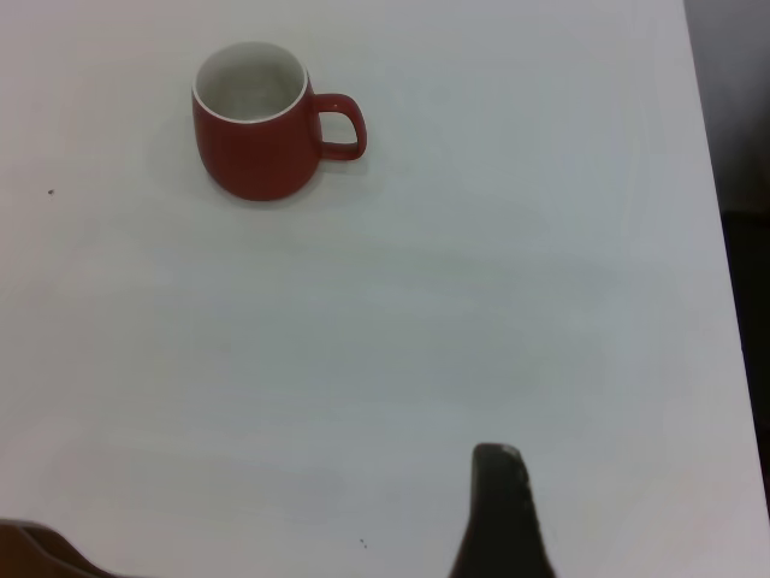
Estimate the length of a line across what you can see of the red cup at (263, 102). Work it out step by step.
Actual span ≈ 11.0 cm
Opposite edges: (233, 46), (306, 182)
Span in pixels = √((306 - 233)² + (182 - 46)²) = 154 px
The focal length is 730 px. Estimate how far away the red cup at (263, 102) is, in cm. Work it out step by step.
Depth = focal length × actual span / span in pixels = 730 × 11.0 / 154 = 52.1 cm
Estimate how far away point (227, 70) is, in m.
0.541
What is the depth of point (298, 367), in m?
0.500
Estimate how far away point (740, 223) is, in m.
1.063
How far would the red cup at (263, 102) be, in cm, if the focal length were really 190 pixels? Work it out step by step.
Depth = focal length × actual span / span in pixels = 190 × 11.0 / 154 = 13.6 cm
